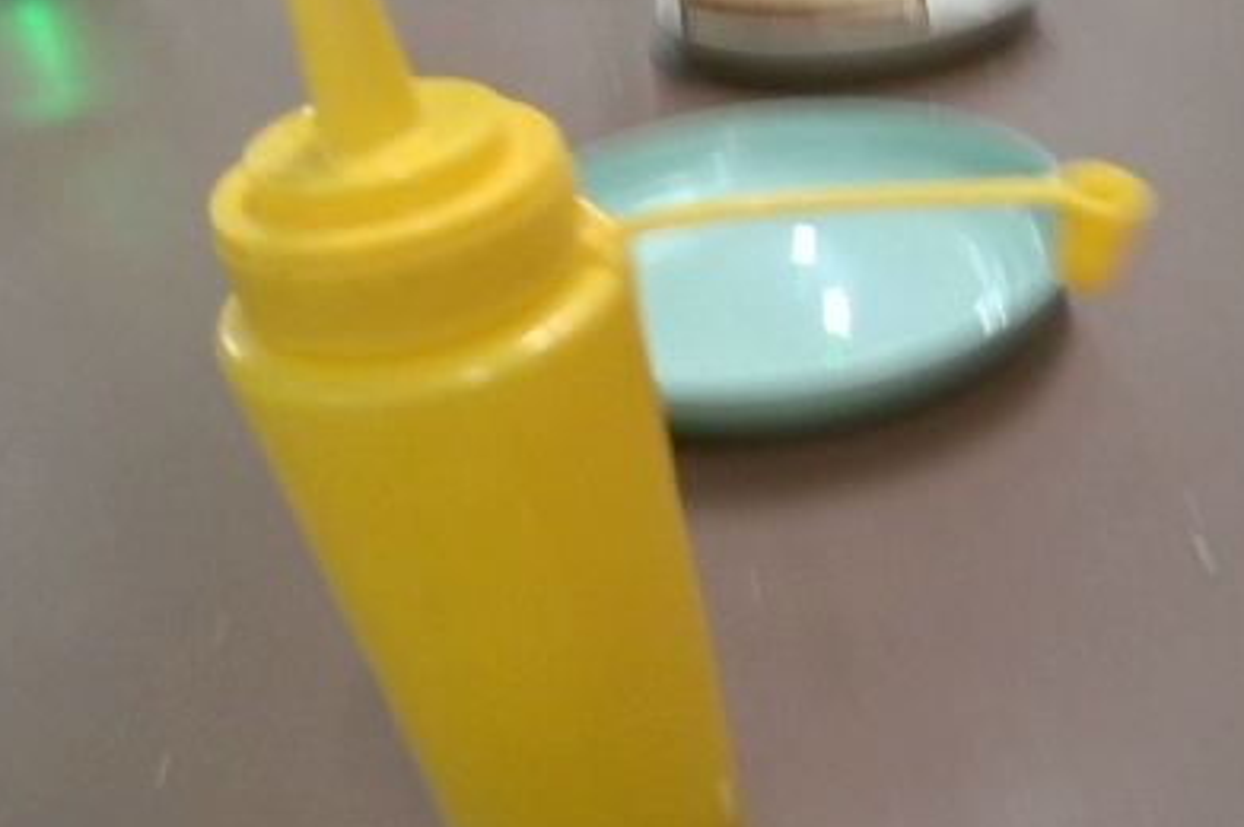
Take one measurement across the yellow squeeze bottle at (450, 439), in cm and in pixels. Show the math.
True span ≈ 4.2 cm
Opposite edges: (298, 511), (643, 348)
Span in pixels = √((643 − 298)² + (511 − 348)²) = 382 px
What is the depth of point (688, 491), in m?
0.331
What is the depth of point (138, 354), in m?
0.428
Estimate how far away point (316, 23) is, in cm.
11.5
